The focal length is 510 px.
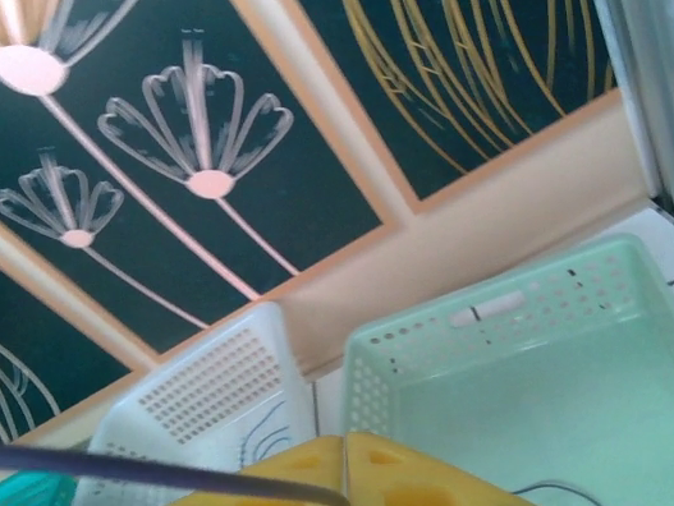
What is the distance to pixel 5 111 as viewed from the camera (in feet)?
1.42

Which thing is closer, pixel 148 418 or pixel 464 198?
pixel 464 198

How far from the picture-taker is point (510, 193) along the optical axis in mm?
517

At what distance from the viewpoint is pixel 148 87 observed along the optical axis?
0.43 meters

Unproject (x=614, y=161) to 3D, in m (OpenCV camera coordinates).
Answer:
(0.278, -0.091, 0.508)

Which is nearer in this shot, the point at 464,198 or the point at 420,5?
the point at 420,5

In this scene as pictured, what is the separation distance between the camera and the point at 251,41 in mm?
422

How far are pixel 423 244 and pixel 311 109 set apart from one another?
187 millimetres

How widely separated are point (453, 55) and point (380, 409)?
31.8 cm

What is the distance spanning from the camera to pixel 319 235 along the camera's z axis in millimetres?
524

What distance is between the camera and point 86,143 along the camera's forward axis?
0.45m

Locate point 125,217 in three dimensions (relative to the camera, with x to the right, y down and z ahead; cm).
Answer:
(-20.7, -3.4, 49.5)

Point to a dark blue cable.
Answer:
[118, 469]

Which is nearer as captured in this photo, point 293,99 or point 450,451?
point 450,451

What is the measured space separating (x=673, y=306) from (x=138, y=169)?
44.0cm

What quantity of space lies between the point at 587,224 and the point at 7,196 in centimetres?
58.3

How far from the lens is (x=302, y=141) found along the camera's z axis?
0.47 meters

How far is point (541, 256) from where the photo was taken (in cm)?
54.5
